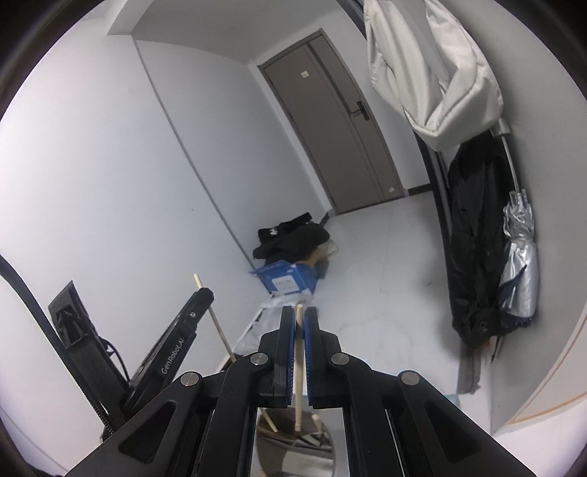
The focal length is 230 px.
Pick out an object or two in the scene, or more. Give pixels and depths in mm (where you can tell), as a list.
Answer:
- folded silver umbrella (519,264)
- black garment (473,257): 297 mm
- round metal container (294,451)

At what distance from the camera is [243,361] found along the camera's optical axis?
7.9 cm

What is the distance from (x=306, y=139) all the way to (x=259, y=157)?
0.768m

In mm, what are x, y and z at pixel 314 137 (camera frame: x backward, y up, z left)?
(-2219, 1283, -149)

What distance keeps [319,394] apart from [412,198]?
238.6 centimetres

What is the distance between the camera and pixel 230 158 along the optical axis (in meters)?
1.488

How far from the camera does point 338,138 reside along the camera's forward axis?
2121 mm

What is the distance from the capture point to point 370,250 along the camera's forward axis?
5.340ft

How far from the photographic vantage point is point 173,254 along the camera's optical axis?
102.7 centimetres

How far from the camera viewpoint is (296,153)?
232.3cm

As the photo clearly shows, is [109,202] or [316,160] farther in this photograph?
[316,160]

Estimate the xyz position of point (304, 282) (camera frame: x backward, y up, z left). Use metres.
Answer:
(-1.437, -0.169, -0.027)

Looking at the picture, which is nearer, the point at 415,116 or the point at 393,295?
the point at 415,116

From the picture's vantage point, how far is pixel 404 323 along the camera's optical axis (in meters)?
0.933

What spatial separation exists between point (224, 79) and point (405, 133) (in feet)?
5.888

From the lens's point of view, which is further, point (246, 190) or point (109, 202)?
point (246, 190)

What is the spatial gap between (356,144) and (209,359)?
2259 millimetres

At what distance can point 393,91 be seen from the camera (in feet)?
0.833
